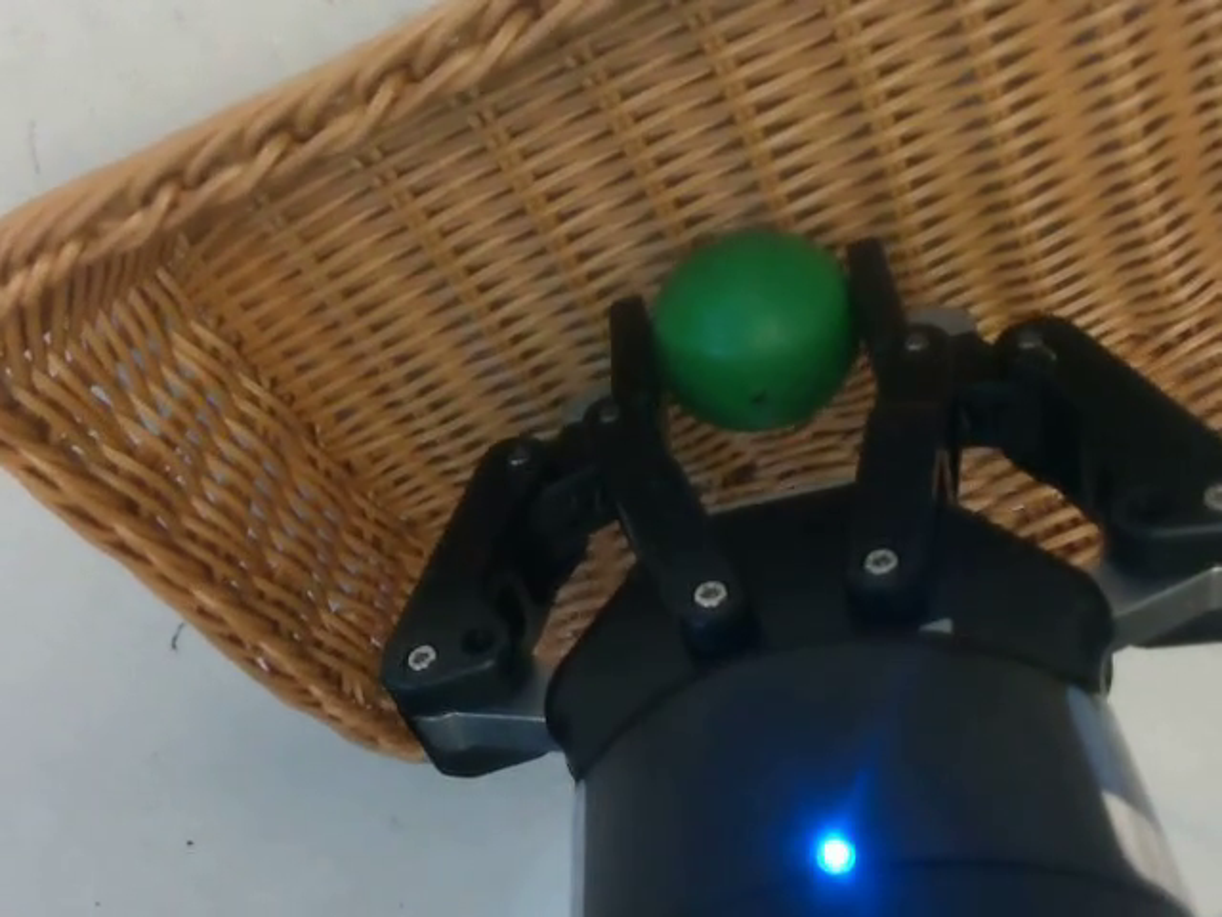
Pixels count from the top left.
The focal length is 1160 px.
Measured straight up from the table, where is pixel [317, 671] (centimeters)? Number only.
5.9
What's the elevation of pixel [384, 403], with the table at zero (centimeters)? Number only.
1.5
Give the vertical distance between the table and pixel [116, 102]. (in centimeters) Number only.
0.0
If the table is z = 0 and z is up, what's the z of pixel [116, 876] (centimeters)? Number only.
0.0
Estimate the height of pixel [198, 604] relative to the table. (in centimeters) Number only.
6.3
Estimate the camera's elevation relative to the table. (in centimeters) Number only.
25.4
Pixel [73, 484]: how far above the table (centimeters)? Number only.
6.6
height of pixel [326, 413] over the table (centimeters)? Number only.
1.6
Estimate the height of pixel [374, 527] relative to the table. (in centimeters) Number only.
2.0
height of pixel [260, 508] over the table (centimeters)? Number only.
3.9
